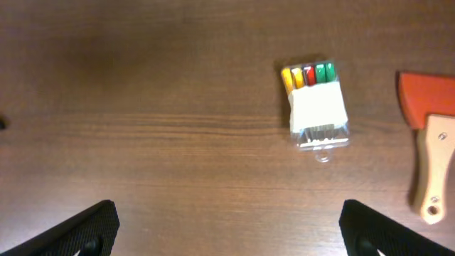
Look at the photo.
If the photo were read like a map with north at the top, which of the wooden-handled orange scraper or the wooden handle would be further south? the wooden handle
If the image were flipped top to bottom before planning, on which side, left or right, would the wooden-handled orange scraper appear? right
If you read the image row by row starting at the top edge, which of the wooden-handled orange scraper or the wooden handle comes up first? the wooden-handled orange scraper
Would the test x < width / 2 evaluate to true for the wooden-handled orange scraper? no
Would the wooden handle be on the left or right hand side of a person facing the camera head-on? left
